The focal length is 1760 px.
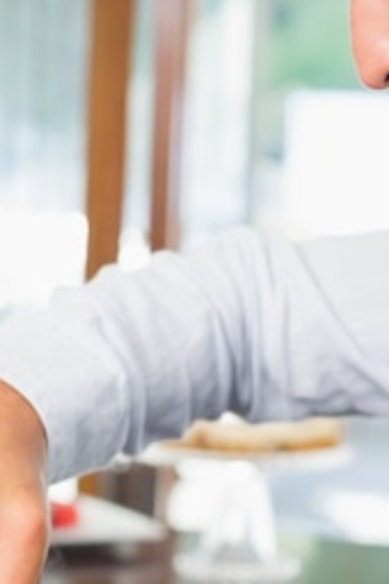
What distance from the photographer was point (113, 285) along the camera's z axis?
1350 mm

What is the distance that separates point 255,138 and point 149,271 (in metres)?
4.07

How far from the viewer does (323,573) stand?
89.4 inches

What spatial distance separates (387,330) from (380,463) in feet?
15.2

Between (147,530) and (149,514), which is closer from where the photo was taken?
(147,530)

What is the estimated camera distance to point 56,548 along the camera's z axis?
2.21 m

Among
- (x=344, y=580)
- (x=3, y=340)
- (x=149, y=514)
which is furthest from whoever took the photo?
(x=149, y=514)

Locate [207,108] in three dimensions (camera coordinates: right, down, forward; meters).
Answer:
(0.04, -0.56, 5.38)

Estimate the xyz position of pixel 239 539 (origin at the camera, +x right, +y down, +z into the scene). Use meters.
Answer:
(0.06, 0.33, 2.34)

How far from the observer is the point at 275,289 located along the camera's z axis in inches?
55.1

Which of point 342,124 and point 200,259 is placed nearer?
point 200,259

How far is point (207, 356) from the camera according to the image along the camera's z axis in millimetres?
1364

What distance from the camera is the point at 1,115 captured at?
4736mm

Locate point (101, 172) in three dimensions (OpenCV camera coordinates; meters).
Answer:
(-0.24, -0.31, 4.53)

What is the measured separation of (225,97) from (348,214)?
0.83 meters

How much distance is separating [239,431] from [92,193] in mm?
1990

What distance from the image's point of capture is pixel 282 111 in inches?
248

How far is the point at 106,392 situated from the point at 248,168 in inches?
166

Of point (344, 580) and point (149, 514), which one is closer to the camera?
point (344, 580)

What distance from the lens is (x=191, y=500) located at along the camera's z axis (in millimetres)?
4455

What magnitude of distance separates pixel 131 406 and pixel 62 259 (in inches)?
135

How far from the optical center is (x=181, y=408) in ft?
4.52

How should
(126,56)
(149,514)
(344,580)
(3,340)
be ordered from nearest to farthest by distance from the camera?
(3,340), (344,580), (149,514), (126,56)
